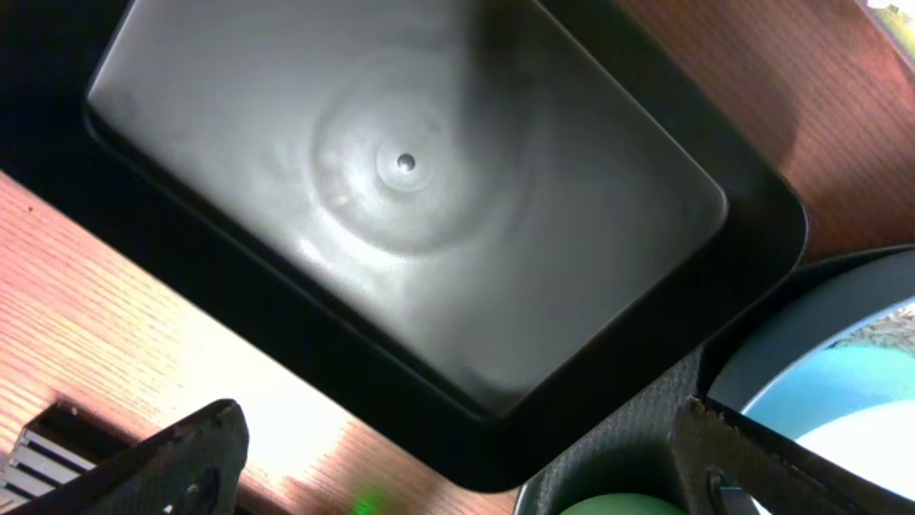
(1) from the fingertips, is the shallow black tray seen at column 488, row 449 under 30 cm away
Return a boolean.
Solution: true
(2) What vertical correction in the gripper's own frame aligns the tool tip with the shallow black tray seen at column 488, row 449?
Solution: 12.2 cm down
